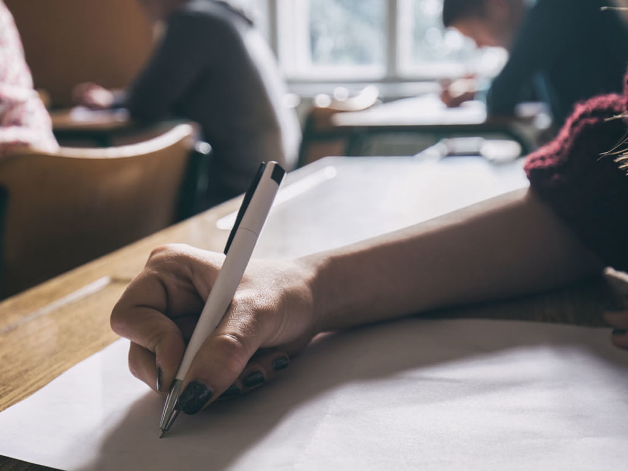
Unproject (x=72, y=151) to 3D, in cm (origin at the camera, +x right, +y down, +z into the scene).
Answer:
(-33, -12, 85)

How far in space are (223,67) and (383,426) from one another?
6.33ft

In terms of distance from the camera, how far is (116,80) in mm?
4961

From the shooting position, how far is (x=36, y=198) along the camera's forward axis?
0.79 m

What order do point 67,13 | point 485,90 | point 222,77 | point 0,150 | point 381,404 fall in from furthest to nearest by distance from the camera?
point 67,13 → point 485,90 → point 222,77 → point 0,150 → point 381,404

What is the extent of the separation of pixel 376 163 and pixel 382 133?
1.05 metres

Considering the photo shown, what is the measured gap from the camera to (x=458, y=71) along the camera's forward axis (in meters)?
4.45

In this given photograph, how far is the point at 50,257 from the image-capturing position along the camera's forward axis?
861 millimetres

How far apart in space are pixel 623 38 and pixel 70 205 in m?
1.76

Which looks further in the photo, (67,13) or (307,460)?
(67,13)

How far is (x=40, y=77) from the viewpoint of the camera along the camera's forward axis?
197 inches

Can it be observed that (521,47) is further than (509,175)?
Yes

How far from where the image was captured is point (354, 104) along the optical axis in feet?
10.6

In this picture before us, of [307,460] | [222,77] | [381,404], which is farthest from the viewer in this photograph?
[222,77]

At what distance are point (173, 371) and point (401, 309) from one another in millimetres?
215

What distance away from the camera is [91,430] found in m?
0.34

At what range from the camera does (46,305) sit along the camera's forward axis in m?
0.53

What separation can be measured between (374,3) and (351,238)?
4.20 meters

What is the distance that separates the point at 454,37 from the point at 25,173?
4172 millimetres

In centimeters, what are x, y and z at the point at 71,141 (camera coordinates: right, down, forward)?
(-123, -48, 313)

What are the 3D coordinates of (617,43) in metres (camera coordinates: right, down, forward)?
(0.92, -0.58, 1.94)

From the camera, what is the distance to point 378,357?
0.43 m

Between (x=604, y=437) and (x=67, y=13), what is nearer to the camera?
(x=604, y=437)
